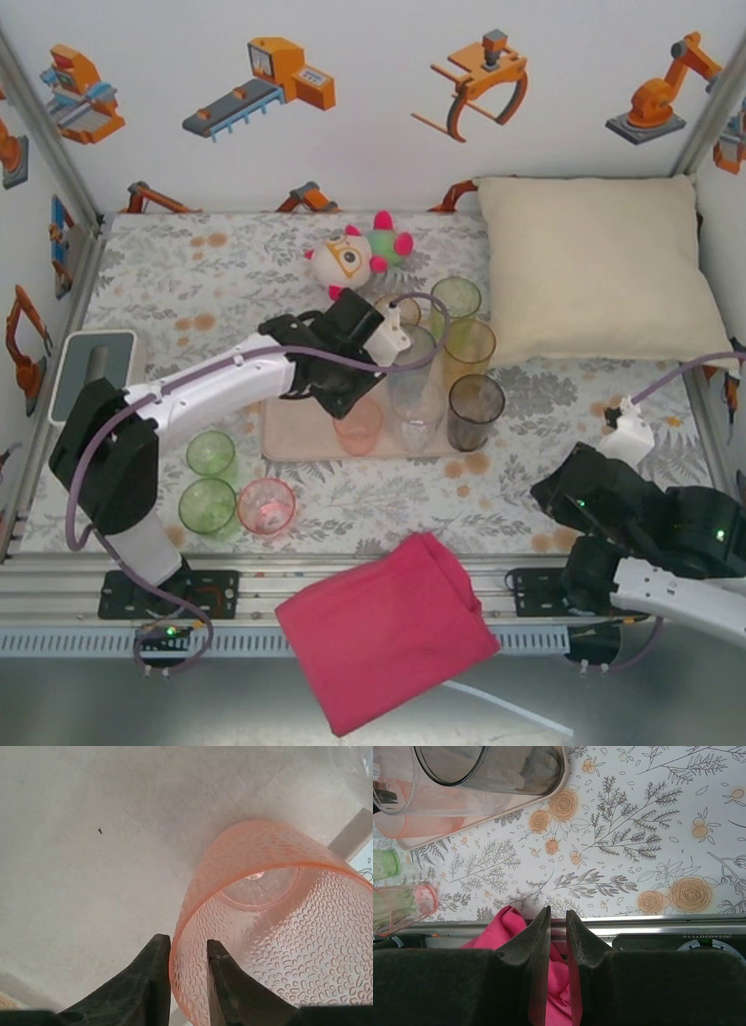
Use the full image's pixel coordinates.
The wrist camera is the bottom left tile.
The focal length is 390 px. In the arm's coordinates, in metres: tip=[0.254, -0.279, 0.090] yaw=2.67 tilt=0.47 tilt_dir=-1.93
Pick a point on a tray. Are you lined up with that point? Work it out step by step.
Tray: pixel (18, 805)
Going straight down, the gripper lands at: (196, 874)
Error right in the image ≈ -0.096 m
Error up in the image ≈ 0.039 m
Image right, in the arm's axes = (cos(yaw), sin(yaw)) = (cos(2.67), sin(2.67)) = (-0.891, 0.454)
Image up, in the arm's axes = (-sin(yaw), cos(yaw)) = (-0.454, -0.891)
Move = error right × image right + error up × image up = -0.096 × (-0.891, 0.454) + 0.039 × (-0.454, -0.891) = (0.068, -0.078) m
Goal = tip + move = (0.254, -0.279) + (0.068, -0.078) = (0.322, -0.357) m
Distance to move = √(0.068² + (-0.078)²) = 0.103 m
Lined up (within 0.02 m)? 0.103 ≥ 0.02, so no
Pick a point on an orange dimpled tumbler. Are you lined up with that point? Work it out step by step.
Orange dimpled tumbler: pixel (298, 925)
Going straight down, the gripper lands at: (196, 874)
Error right in the image ≈ 0.052 m
Error up in the image ≈ -0.013 m
Image right, in the arm's axes = (cos(yaw), sin(yaw)) = (cos(2.67), sin(2.67)) = (-0.891, 0.454)
Image up, in the arm's axes = (-sin(yaw), cos(yaw)) = (-0.454, -0.891)
Move = error right × image right + error up × image up = 0.052 × (-0.891, 0.454) + (-0.013) × (-0.454, -0.891) = (-0.040, 0.035) m
Goal = tip + move = (0.254, -0.279) + (-0.040, 0.035) = (0.214, -0.244) m
Distance to move = √((-0.040)² + 0.035²) = 0.053 m
Lined up (within 0.02 m)? 0.053 ≥ 0.02, so no
